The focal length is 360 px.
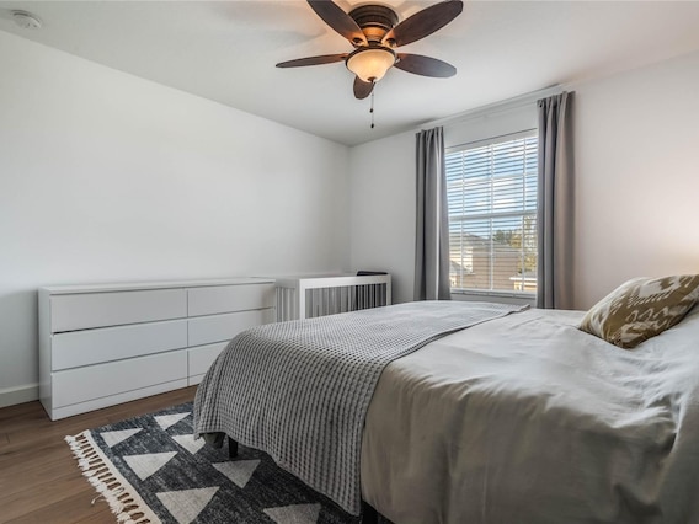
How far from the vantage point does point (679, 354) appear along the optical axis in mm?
975

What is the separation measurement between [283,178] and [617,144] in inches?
123

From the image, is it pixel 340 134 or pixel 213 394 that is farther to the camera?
pixel 340 134

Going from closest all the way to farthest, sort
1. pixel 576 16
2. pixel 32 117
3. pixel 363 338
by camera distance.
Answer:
pixel 363 338 → pixel 576 16 → pixel 32 117

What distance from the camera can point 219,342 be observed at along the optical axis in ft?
9.92

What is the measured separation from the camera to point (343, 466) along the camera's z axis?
1.12m

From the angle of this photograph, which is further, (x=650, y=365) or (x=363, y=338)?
(x=363, y=338)

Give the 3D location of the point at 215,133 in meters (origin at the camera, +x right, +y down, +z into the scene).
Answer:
(-1.28, -1.24, 3.47)

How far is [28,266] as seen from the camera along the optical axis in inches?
98.7

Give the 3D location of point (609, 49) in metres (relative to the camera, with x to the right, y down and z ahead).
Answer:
(1.81, -1.48, 2.47)

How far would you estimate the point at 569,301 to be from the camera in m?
2.94

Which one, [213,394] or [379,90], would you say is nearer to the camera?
[213,394]

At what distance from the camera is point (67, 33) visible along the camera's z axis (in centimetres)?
239

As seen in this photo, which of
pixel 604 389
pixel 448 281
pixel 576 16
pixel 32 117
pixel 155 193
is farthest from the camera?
pixel 448 281

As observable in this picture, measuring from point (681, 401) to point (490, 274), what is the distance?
2893 millimetres

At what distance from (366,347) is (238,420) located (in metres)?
0.66

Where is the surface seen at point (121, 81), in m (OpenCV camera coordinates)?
(-1.82, -1.44, 2.89)

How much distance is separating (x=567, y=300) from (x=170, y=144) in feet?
12.0

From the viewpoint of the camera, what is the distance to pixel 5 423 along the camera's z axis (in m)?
2.21

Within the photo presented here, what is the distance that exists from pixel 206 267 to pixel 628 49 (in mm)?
3760

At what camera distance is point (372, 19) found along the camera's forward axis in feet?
6.65

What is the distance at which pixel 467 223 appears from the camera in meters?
3.71

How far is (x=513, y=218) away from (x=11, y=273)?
399 cm
